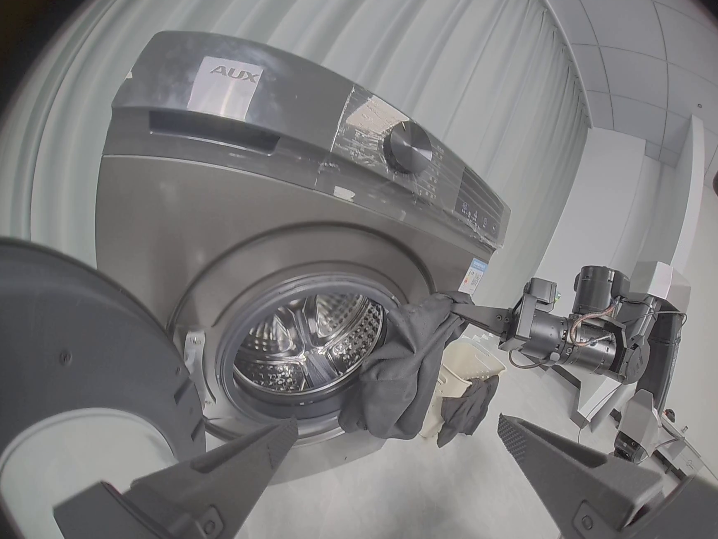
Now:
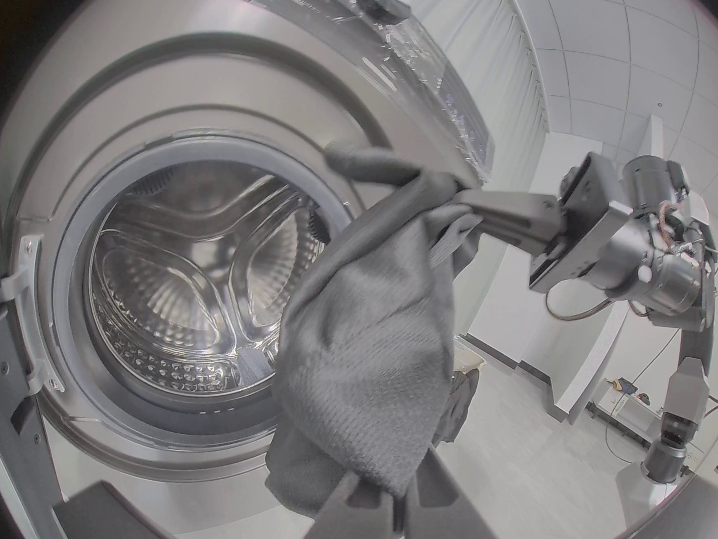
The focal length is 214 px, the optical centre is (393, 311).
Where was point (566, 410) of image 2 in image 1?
[587, 417]
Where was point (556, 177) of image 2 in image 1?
[599, 177]
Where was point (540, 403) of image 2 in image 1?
[565, 407]
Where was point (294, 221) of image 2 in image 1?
hidden
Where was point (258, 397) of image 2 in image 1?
[330, 394]
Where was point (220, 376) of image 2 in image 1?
[293, 373]
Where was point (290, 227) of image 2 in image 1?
hidden
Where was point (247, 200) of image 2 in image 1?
hidden
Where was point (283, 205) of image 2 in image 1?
hidden
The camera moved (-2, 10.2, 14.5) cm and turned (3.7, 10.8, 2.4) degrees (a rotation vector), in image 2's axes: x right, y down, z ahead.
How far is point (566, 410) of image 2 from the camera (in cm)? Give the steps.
Same point in image 1: (587, 417)
Lens distortion: too large to triangulate
Depth by eye ≈ 131.6 cm
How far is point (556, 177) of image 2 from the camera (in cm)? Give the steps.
Same point in image 1: (599, 177)
Lens distortion: too large to triangulate
Depth by eye ≈ 178.3 cm
